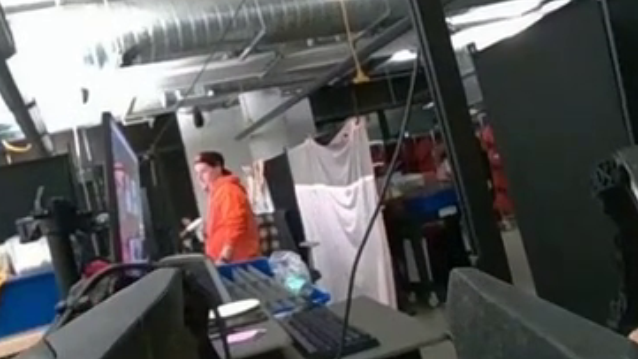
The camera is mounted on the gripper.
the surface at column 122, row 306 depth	0.08 meters
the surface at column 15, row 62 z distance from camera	3.18 meters
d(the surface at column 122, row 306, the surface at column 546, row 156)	2.61 meters
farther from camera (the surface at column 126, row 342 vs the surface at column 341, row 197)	The surface at column 341, row 197
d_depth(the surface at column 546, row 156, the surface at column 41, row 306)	0.55 meters
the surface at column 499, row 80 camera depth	2.71 meters
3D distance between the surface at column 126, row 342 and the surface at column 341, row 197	4.54 meters
